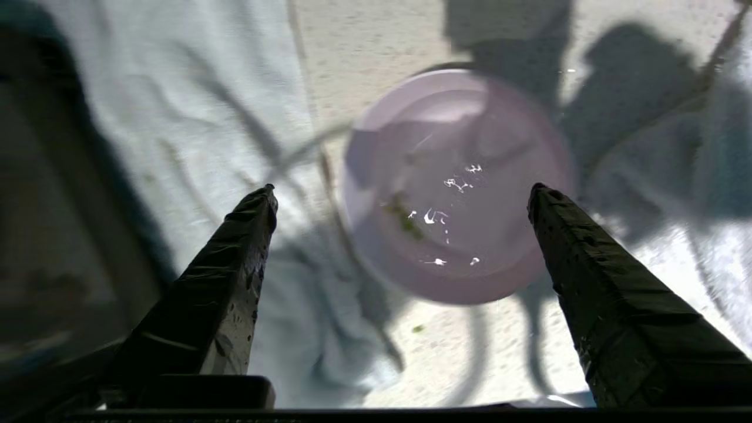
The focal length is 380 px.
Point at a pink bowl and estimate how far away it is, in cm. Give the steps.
Location: (458, 143)
Endpoints: (414, 292), (493, 78)
Size in pixels = sqrt((493 - 414)^2 + (292 - 78)^2) = 228 px
Real size ≈ 14.1 cm
Depth = focal length * real size / size in pixels = 380 * 14.1 / 228 = 23.5 cm
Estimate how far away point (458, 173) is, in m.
0.233
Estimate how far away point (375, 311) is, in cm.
26.8
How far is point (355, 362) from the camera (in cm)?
27.6
